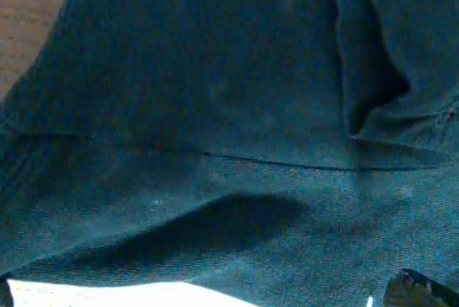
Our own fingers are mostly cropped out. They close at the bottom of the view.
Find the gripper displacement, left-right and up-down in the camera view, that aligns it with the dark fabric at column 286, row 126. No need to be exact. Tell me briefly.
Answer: Jog 2 cm right and 3 cm up.
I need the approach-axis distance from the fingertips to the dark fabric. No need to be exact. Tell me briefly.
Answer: The dark fabric: 3 cm.
